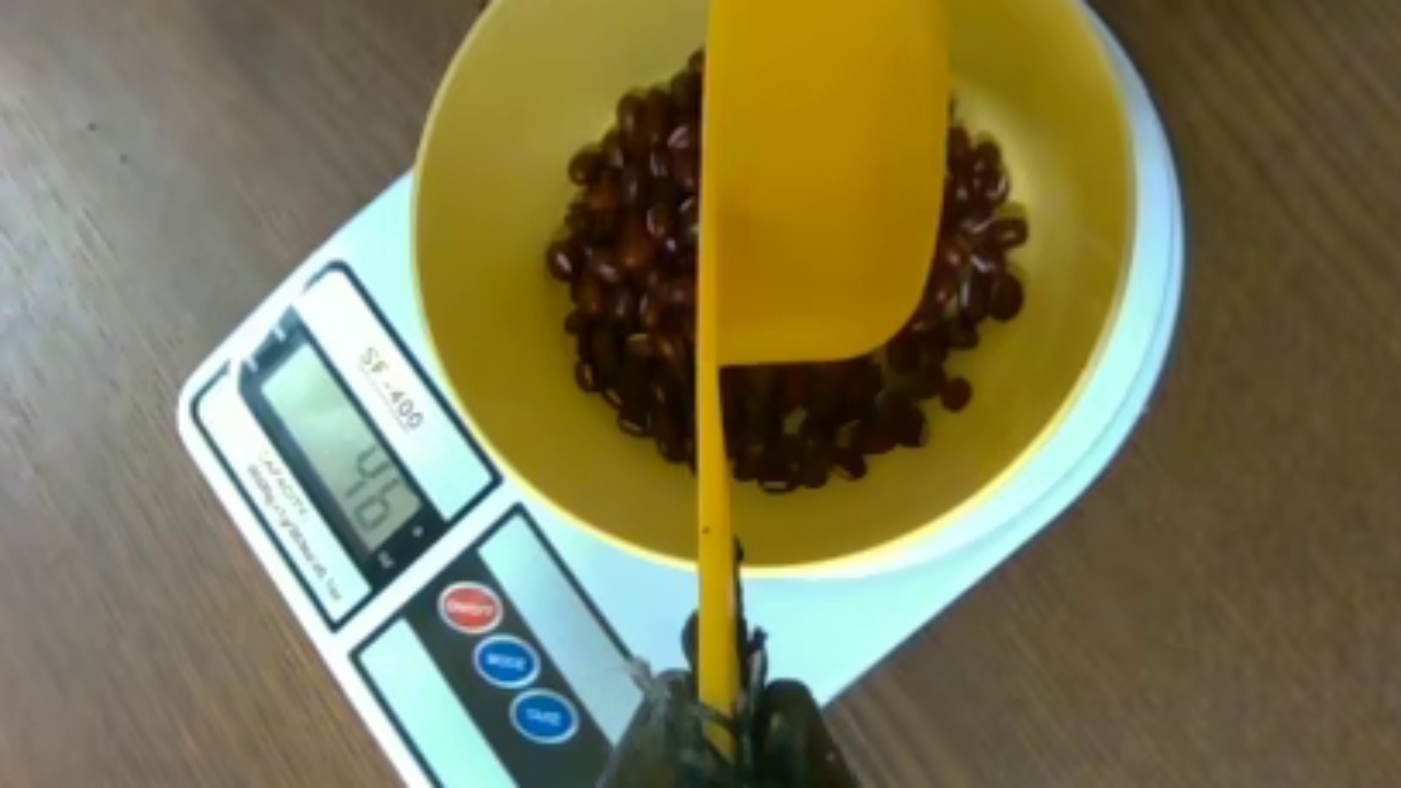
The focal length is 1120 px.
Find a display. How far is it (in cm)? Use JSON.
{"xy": [363, 480], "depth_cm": 25.6}
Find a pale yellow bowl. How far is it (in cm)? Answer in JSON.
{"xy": [586, 32], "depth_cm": 21.1}
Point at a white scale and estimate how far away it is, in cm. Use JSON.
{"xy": [476, 617], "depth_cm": 24.6}
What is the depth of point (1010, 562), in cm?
24.7
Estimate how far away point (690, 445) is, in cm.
21.7
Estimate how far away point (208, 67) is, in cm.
30.3
